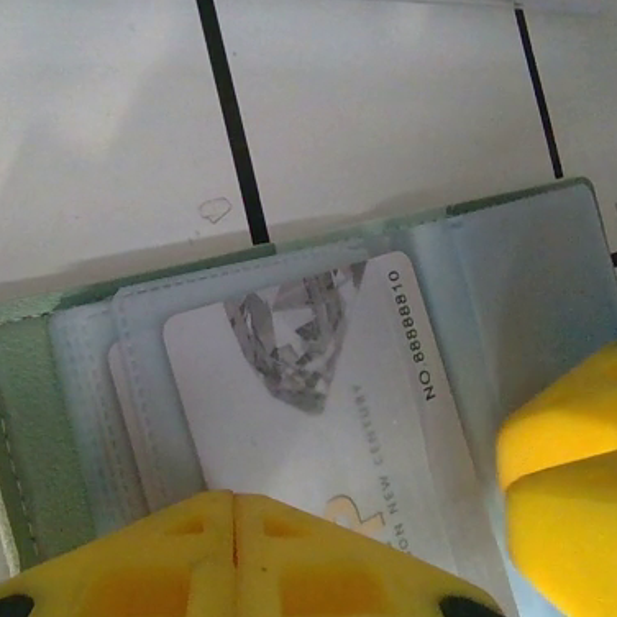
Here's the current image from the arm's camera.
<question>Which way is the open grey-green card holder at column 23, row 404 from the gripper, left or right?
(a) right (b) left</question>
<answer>b</answer>
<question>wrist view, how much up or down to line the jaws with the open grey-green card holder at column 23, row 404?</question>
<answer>17 millimeters up</answer>
